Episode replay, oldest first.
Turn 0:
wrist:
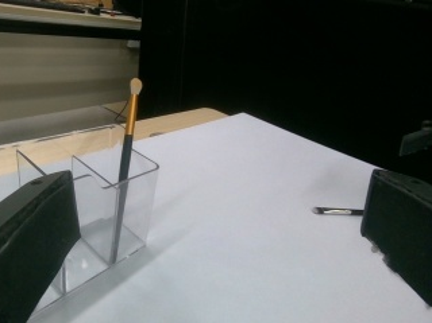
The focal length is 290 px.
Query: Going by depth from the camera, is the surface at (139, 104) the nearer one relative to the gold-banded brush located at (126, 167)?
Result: no
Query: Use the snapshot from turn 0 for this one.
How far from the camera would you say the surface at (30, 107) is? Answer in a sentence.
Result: Looking through the camera, the surface at (30, 107) is about 1.41 m away.
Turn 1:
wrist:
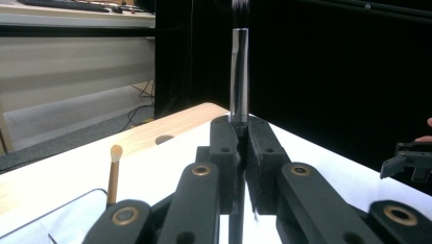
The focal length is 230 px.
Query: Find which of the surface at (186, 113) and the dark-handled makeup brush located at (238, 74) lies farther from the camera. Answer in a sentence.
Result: Comparing the dark-handled makeup brush located at (238, 74) and the surface at (186, 113), the more distant object is the surface at (186, 113).
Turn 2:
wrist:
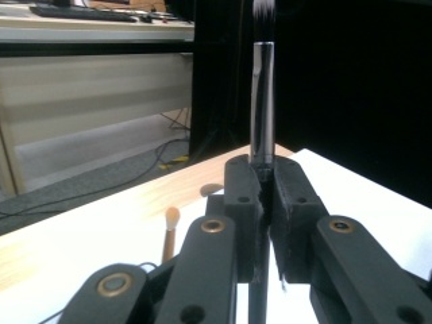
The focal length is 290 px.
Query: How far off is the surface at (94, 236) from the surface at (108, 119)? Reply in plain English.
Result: Straight-line distance, the surface at (108, 119) to the surface at (94, 236): 1.34 m.
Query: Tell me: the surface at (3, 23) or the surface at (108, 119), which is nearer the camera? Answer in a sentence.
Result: Checking the surface at (3, 23) against the surface at (108, 119), the one with less depth is the surface at (3, 23).
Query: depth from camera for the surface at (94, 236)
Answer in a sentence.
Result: In this image, the depth of the surface at (94, 236) is roughly 0.37 m.
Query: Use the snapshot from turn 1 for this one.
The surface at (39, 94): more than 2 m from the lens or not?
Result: no
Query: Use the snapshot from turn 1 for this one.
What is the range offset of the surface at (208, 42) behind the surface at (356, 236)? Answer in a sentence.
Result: Relative to the surface at (356, 236), the surface at (208, 42) is further back by 1.42 m.
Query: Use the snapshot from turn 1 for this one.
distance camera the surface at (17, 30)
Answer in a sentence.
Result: The surface at (17, 30) has a depth from the camera of 0.75 m.
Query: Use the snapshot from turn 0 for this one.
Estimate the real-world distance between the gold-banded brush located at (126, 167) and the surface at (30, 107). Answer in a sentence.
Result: The real-world distance between the gold-banded brush located at (126, 167) and the surface at (30, 107) is approximately 1.48 m.
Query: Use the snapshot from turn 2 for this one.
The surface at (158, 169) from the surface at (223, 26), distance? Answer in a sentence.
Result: The Euclidean distance from the surface at (158, 169) to the surface at (223, 26) measures 0.91 m.
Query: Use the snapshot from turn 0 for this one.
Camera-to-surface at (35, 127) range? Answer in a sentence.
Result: The camera is separated from the surface at (35, 127) by 1.67 m.
